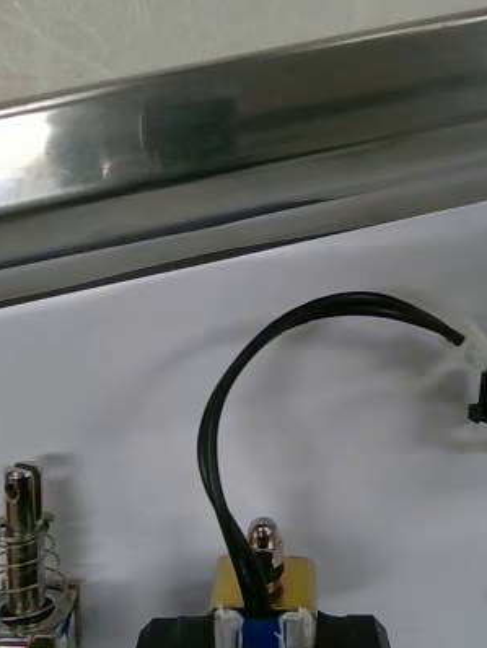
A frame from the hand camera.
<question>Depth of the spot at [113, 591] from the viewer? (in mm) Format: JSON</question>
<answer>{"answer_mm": 111}</answer>
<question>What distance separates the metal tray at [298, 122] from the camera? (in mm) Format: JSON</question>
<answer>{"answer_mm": 73}</answer>
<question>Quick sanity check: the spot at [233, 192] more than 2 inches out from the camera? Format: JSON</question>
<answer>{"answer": true}</answer>
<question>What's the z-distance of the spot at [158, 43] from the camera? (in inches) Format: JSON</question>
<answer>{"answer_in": 4.0}</answer>
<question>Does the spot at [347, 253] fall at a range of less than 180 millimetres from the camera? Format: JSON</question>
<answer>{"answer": true}</answer>
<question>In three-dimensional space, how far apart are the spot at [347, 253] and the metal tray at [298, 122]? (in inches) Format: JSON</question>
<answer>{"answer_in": 1.4}</answer>
